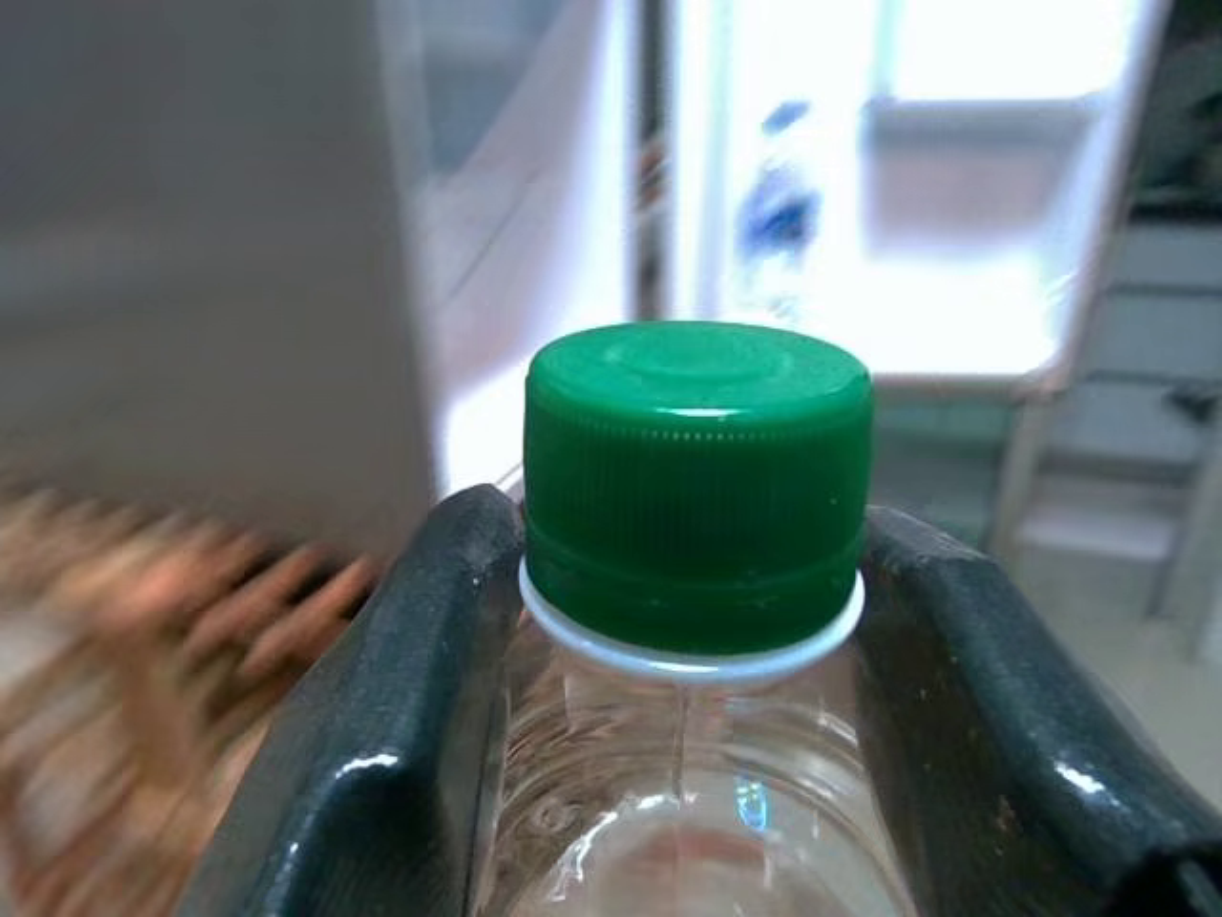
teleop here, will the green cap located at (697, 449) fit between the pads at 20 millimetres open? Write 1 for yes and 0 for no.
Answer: 0
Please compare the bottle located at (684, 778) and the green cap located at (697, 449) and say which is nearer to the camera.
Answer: The green cap
